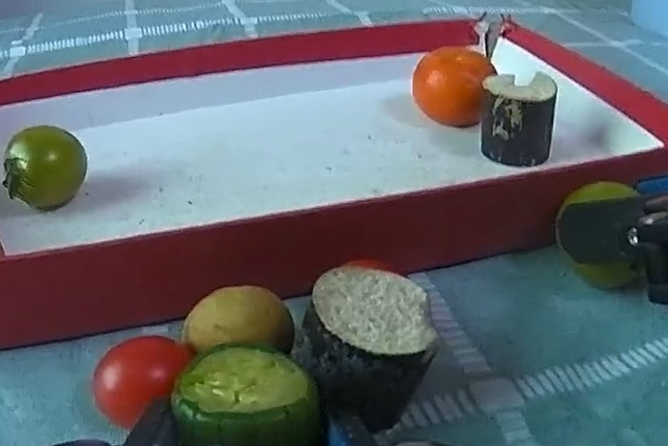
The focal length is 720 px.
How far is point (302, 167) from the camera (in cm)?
32.2
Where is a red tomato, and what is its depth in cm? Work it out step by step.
Pixel: (137, 376)
Edge pixels: (97, 406), (180, 340)
Span in pixels = √((180 - 97)² + (406 - 340)²) = 106 px
True span ≈ 2.8 cm
Depth = focal length × true span / span in pixels = 720 × 2.8 / 106 = 19.0 cm
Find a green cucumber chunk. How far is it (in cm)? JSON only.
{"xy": [246, 434], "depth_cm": 14.0}
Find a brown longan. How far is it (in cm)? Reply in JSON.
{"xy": [237, 319], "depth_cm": 19.2}
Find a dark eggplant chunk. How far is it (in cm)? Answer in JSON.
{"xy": [364, 348], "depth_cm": 16.4}
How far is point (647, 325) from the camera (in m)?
0.21
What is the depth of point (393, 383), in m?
0.17
